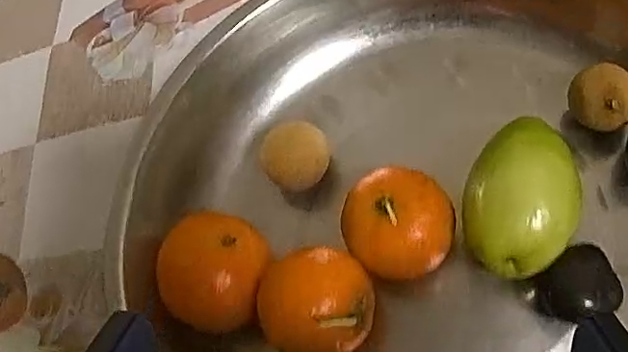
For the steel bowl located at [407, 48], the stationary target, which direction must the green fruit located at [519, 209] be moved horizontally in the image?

left

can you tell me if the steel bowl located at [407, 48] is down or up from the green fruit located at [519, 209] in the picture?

up

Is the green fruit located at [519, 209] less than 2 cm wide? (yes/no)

no

